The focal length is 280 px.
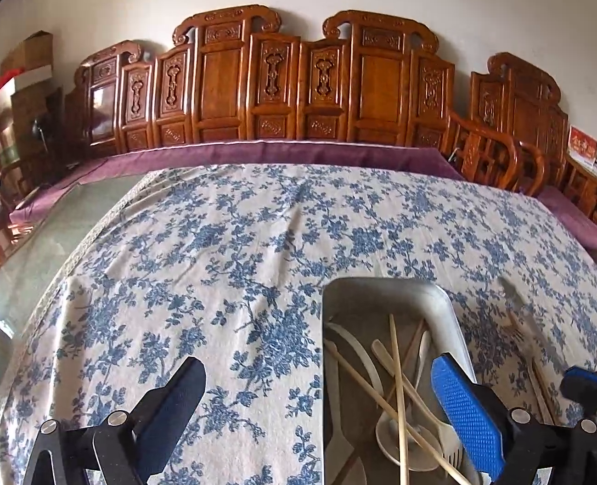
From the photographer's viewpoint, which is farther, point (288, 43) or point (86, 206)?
point (288, 43)

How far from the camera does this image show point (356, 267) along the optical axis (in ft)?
1.15

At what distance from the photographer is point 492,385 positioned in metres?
0.21

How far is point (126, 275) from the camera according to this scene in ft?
1.10

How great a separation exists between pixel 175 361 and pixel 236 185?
377mm

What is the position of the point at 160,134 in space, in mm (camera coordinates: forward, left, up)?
(1207, 678, 546)

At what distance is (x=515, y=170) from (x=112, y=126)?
1.77 m

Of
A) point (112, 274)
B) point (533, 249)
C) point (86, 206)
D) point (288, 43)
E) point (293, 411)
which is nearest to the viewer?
point (293, 411)

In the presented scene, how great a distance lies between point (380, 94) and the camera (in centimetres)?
108.9

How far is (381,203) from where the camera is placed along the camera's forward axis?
19.22 inches

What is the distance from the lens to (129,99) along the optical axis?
113.7cm

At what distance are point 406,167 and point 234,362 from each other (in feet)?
3.02

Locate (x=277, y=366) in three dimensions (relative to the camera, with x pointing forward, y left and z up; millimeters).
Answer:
(239, 21, -112)

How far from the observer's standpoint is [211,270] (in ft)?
1.13

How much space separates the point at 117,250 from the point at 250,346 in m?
0.29

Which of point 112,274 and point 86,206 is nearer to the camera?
point 112,274

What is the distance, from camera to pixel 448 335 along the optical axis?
0.22 metres

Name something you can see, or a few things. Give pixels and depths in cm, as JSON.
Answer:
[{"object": "metal tray", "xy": [450, 317], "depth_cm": 22.4}, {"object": "blue flowered cloth", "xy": [228, 265], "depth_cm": 35.3}]
